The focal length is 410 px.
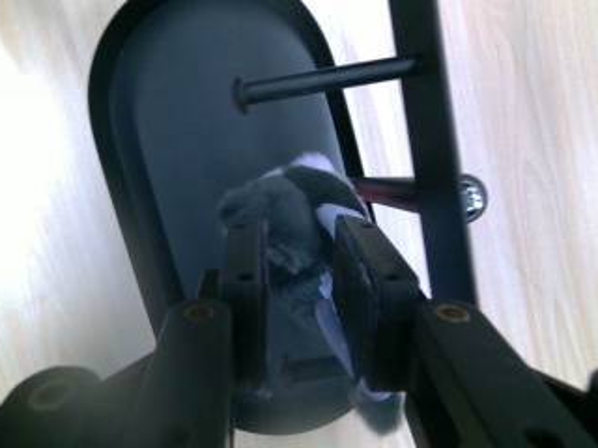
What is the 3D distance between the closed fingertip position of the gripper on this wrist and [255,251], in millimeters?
27

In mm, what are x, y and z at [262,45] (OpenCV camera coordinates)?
(-24, -116, 263)

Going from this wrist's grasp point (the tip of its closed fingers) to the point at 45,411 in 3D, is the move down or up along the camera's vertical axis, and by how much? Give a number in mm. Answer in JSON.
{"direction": "down", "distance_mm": 19}

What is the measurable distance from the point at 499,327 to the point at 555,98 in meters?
0.160

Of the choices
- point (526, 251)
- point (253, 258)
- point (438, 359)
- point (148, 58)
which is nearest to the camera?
point (438, 359)

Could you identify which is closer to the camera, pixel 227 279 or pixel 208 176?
pixel 227 279

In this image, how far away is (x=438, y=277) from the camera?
3.40 inches

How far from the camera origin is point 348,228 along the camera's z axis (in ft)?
0.343

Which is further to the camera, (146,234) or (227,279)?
(146,234)

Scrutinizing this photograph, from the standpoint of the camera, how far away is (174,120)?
10.51 inches

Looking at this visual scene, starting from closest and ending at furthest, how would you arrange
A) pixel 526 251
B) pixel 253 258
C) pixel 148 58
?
pixel 253 258, pixel 148 58, pixel 526 251

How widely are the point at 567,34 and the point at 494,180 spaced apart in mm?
102

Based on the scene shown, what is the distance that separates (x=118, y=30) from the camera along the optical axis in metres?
0.253

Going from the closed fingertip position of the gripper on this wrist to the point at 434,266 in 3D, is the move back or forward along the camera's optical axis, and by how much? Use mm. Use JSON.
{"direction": "back", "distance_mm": 26}

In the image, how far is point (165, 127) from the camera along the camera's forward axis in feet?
0.877

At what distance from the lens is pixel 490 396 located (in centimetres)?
5.4

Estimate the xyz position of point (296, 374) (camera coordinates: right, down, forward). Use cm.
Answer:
(-0.3, 10.7, 28.9)

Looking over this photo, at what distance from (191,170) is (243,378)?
21.6cm

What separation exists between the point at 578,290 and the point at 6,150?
0.409m

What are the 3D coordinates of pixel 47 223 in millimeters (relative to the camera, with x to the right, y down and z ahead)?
(-178, -1, 272)

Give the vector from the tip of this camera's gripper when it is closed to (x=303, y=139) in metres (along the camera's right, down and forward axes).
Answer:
(0.003, -0.063, 0.159)

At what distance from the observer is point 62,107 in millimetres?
262

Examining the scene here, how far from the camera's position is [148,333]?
286 mm

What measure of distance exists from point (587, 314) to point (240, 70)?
0.293 meters

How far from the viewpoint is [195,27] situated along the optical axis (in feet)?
0.850

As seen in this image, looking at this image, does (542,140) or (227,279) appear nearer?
(227,279)

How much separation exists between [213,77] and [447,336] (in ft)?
0.798
